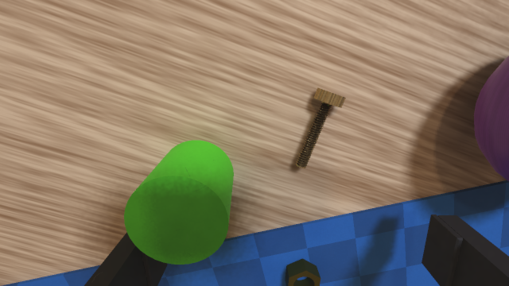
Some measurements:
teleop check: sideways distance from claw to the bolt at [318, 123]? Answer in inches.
right: 0.4 in
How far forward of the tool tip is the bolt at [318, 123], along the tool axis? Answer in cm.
1.5 cm
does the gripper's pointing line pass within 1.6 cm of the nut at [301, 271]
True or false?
false
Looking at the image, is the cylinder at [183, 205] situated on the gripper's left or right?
left
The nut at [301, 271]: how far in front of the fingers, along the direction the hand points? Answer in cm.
1.2 cm
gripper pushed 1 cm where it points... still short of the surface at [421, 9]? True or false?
true
